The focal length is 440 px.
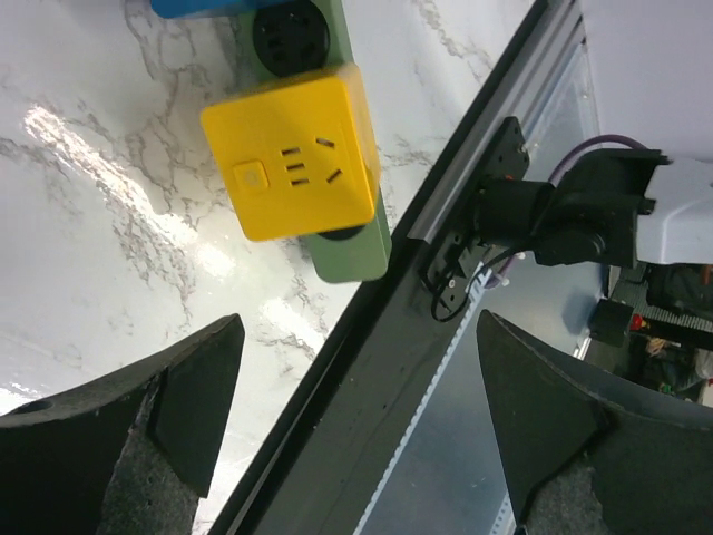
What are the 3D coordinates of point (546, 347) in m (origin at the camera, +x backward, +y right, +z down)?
(-0.111, 0.047, 0.020)

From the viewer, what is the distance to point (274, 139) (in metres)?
0.164

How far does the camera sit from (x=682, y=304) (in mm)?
3379

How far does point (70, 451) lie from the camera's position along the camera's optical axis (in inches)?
2.43

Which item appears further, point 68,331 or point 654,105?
point 654,105

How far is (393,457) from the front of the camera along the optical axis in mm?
402

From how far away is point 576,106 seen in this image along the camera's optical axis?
56.4 cm

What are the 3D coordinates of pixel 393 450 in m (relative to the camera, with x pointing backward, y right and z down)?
(-0.398, 0.028, 0.166)

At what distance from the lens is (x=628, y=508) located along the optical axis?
2.63 inches

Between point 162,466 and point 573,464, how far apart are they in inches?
3.21

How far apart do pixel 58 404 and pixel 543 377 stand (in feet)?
0.308

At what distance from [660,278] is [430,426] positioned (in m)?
3.746

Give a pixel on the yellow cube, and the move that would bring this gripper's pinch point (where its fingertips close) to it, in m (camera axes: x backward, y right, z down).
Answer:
(299,151), offset (-0.017, -0.023, -0.063)

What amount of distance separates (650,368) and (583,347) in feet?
14.837

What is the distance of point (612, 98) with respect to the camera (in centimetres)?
59.5

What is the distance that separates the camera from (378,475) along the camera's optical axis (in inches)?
15.24

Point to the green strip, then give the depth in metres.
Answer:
(354,254), 0.234 metres

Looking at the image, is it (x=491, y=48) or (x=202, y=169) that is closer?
(x=202, y=169)

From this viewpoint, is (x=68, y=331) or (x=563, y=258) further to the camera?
(x=563, y=258)
